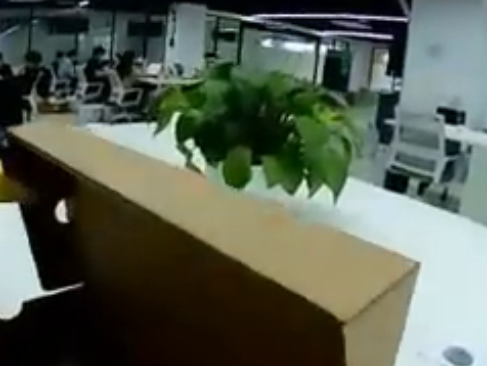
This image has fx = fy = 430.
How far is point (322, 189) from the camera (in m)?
1.086
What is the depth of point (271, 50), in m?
5.827
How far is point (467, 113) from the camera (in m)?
4.945
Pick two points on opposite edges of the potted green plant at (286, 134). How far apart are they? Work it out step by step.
Actual span ≈ 37.5 cm
Endpoints: (157, 113), (359, 147)
Span in pixels = √((359 - 157)² + (147 - 113)²) = 205 px
